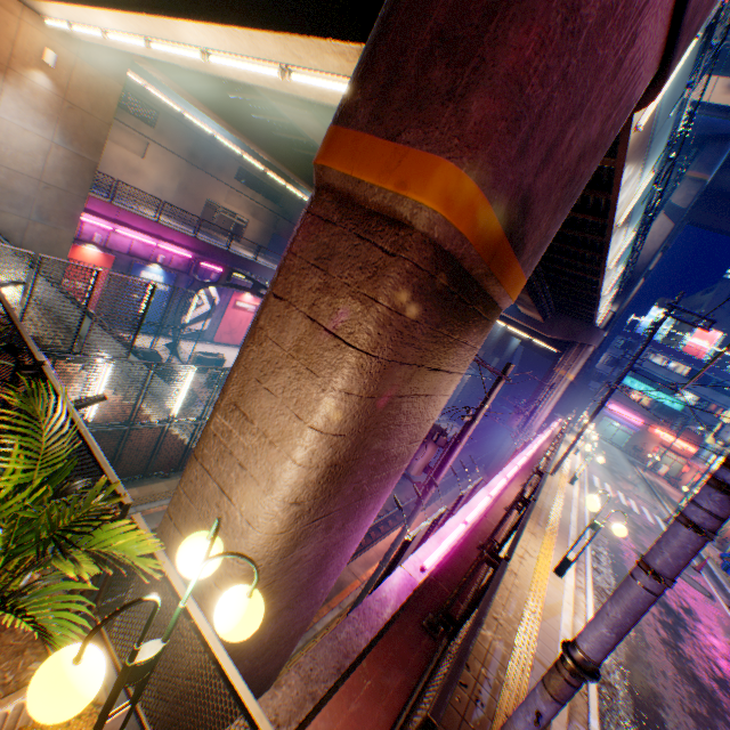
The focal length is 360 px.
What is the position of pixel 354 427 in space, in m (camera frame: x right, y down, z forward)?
(-0.10, 0.58, 3.42)

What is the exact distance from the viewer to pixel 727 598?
48.5 feet

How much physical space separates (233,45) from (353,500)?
736 cm

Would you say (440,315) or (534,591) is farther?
(534,591)

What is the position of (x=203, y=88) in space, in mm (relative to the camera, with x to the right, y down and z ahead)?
(-8332, -14280, 18844)

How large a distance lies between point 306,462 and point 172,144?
4599 cm

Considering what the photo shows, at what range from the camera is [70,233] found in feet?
49.4

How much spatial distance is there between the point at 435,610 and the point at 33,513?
423 cm

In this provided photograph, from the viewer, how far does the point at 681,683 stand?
7.87 metres

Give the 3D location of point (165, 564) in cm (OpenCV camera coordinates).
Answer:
(-158, 158, 290)

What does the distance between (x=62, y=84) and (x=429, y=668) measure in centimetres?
1932

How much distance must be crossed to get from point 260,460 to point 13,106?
16.9 meters

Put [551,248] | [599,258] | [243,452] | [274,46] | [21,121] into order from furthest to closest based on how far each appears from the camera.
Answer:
1. [551,248]
2. [599,258]
3. [21,121]
4. [274,46]
5. [243,452]

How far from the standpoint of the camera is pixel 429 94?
2.65 metres

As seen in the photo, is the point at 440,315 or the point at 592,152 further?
the point at 592,152

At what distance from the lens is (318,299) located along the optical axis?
3.20 m

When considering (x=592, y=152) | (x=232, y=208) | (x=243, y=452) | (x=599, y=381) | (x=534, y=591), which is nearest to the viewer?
(x=243, y=452)

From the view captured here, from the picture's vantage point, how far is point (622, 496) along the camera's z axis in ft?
75.5

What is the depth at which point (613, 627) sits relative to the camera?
104 inches

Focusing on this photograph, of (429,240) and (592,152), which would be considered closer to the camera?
(429,240)

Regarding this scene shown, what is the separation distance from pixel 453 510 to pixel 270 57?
40.9 ft

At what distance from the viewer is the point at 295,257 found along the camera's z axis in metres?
3.37

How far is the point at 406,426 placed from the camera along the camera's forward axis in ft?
14.9
